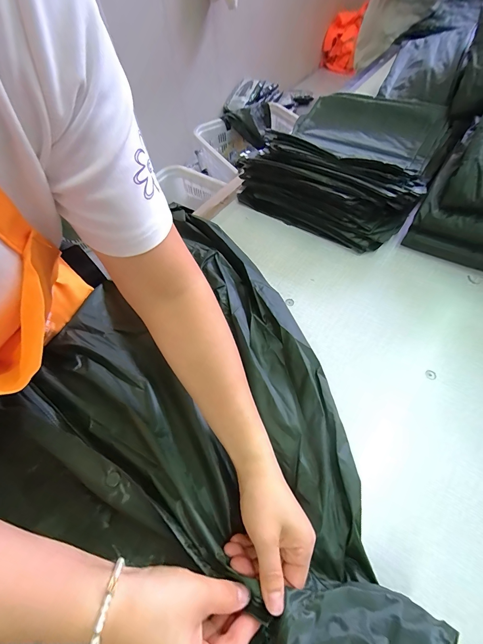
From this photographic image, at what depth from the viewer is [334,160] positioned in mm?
498

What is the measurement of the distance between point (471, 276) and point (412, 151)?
0.299m

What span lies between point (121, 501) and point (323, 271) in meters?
0.430

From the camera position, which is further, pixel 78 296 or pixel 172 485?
pixel 78 296

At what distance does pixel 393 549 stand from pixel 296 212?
505 mm

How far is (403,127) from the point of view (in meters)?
0.607

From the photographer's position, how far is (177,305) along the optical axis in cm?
28.0

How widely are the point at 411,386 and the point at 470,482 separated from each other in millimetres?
116

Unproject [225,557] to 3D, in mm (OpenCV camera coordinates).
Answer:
(-15, 215, 262)

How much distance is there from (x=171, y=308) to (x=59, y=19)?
195mm

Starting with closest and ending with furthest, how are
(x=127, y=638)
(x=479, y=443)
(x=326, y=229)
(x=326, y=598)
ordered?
(x=127, y=638) → (x=326, y=598) → (x=479, y=443) → (x=326, y=229)

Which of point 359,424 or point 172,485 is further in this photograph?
point 359,424

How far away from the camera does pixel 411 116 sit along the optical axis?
61.9cm

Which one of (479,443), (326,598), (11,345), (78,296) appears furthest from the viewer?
(78,296)

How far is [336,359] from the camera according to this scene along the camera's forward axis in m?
0.407

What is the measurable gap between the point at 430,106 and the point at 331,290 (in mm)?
466

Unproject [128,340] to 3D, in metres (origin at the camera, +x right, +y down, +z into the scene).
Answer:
(-0.171, 0.027, 0.435)

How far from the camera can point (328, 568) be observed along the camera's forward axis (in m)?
0.281

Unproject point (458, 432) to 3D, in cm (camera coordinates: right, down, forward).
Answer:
(26.7, 13.6, 35.4)

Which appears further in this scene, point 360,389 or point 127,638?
point 360,389

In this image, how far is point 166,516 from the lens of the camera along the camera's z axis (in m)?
0.285

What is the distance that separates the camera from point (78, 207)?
206 millimetres

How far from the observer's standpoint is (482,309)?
1.423ft
